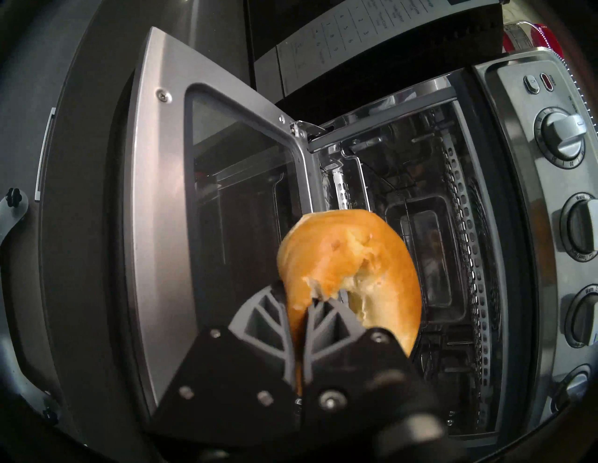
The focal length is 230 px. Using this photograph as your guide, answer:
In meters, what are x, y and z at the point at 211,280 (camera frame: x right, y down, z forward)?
(-0.076, 0.049, 0.199)

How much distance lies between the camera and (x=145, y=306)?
89mm

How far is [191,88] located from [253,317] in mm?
138

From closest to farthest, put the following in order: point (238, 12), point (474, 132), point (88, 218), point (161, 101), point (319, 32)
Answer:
point (161, 101)
point (88, 218)
point (474, 132)
point (319, 32)
point (238, 12)

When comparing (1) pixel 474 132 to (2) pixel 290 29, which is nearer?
(1) pixel 474 132

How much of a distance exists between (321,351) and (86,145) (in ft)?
0.649

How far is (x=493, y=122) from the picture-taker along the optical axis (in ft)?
0.508

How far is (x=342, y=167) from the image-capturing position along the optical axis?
318 millimetres

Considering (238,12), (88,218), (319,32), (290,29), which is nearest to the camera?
(88,218)

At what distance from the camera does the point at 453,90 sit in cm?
18.0

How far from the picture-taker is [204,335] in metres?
0.074

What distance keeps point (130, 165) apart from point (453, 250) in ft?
1.688

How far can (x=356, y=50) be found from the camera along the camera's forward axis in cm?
20.2

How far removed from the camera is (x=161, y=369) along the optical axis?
3.43 inches

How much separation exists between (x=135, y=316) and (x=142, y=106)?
0.100 m

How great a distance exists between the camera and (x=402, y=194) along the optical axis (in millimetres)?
470

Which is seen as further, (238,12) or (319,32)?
(238,12)

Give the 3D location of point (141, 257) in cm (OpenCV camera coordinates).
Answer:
(-6.7, 1.4, 9.2)

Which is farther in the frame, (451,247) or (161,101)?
(451,247)

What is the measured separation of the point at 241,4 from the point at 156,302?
47.0cm

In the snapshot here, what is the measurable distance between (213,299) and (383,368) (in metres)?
0.169

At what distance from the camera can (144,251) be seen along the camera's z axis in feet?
0.306

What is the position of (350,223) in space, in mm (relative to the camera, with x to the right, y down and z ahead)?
(28, -2, 115)
